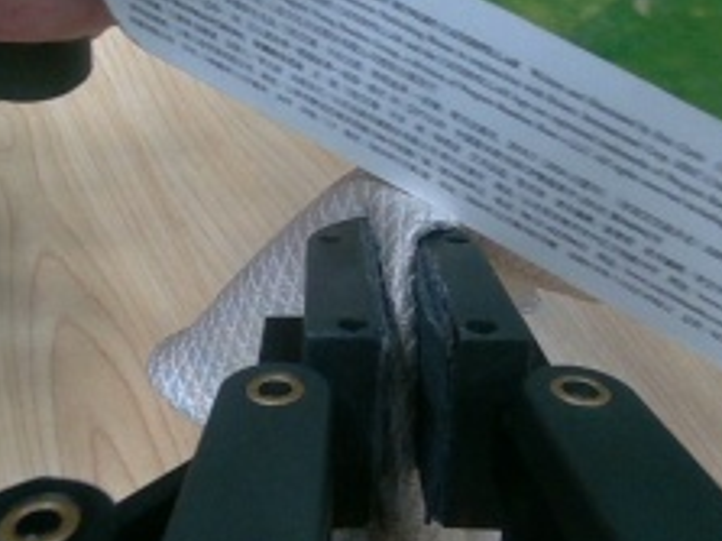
farther from lens, the spot at [561, 477] or the spot at [114, 276] ... The spot at [114, 276]
straight-line distance the spot at [37, 413] to the spot at [173, 218] ... 0.08m
measured distance the spot at [192, 89] to the spot at [561, 477] ... 0.25m
farther from camera (the spot at [53, 390] vs the spot at [192, 89]) ... The spot at [192, 89]
estimated 3D distance, the spot at [114, 276] to the spot at [53, 390] ... 0.04m
